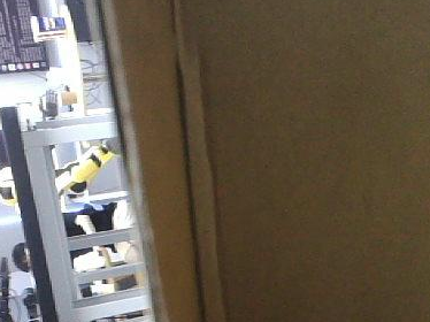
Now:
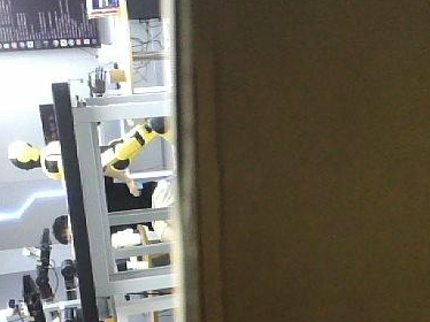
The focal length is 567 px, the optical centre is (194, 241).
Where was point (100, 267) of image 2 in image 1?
[62, 294]
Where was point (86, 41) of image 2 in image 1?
[36, 65]
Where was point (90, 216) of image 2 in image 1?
[48, 243]
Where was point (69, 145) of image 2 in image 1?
[21, 170]
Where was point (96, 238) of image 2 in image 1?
[56, 264]
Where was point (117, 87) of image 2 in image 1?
[70, 110]
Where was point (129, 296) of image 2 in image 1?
[95, 321]
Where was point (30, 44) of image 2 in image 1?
out of view
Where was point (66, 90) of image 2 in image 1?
[13, 114]
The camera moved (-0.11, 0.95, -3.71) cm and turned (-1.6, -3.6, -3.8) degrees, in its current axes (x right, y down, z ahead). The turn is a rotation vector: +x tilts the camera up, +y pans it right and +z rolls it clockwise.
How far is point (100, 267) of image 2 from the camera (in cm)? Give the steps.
Match in image 1: (62, 294)
Lens distortion: small
Corrected for the turn = (62, 294) rotated by (1.6, 3.6, 3.8) degrees = (97, 270)
Parallax in x = 97 - 100 = -3 px, too small to triangulate
Estimated depth: about 188.0 cm
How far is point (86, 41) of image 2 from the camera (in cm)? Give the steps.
Match in image 1: (36, 65)
Lens distortion: small
Corrected for the turn = (36, 65) rotated by (1.6, 3.6, 3.8) degrees = (85, 41)
Parallax in x = 85 - 86 = -1 px, too small to triangulate
Estimated depth: about 470.0 cm
